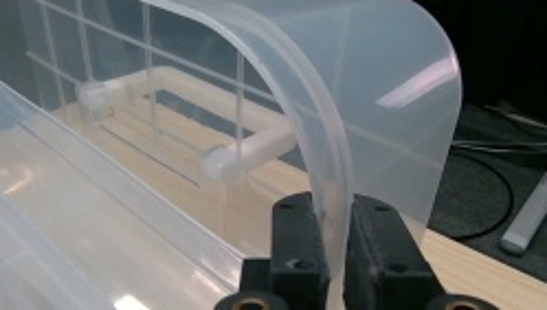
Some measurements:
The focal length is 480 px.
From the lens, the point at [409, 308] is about 7.4 cm away.
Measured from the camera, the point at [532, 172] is 172.1 cm away.
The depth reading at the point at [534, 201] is 152.0 cm.
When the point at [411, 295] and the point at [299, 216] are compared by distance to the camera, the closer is the point at [411, 295].
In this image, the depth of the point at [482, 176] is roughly 170.2 cm.
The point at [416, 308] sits 7.4 cm from the camera.
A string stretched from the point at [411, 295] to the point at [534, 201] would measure 167.2 cm.
